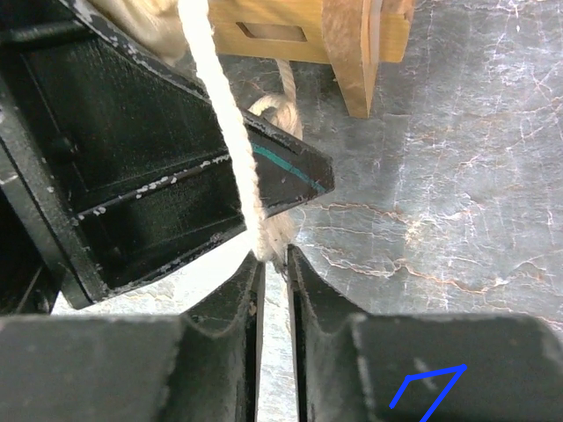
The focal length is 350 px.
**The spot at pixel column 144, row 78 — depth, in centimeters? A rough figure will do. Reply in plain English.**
Looks like 8 cm.

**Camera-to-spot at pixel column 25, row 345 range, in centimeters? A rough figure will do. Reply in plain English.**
It's 3 cm away.

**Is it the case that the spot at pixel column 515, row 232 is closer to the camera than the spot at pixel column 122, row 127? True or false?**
false

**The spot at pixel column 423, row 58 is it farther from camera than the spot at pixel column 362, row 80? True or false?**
true

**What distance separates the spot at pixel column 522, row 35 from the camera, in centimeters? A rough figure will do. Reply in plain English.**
15 cm, roughly.

